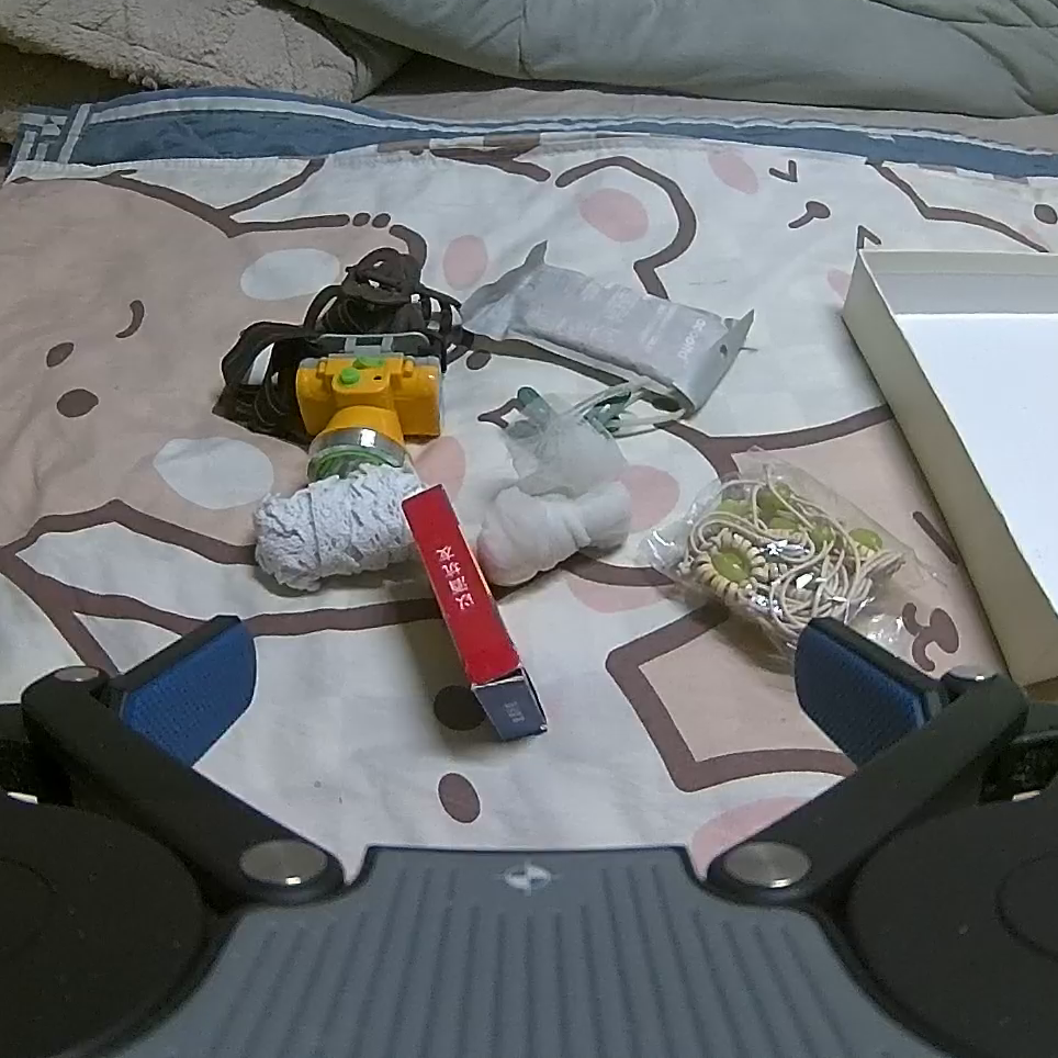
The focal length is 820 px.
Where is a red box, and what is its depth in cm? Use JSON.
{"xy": [474, 598], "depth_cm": 29.3}
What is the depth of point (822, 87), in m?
0.709
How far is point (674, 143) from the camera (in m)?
0.569
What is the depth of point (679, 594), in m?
0.351
